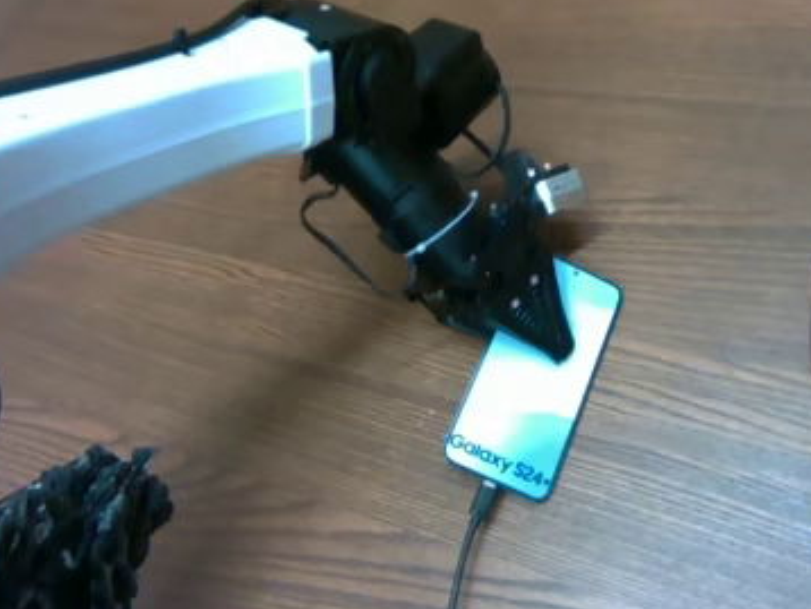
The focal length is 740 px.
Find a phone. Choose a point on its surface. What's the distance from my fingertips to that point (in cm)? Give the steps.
Where the fingertips would meet: at (508, 493), depth: about 9.5 cm
Phone: at (508, 440), depth: about 49.2 cm
Forward = object depth - fingertip depth = 49.2 - 9.5 = 39.7 cm
Right of the fingertips: about -0.1 cm
Down from the fingertips: about 11.1 cm
Total distance = sqrt(forward^2 + right^2 + down^2) = sqrt(39.7^2 + (-0.1)^2 + 11.1^2) = 41.2 cm
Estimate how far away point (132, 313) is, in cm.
63.4
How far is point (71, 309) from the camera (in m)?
0.654
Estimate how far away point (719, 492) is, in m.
0.452
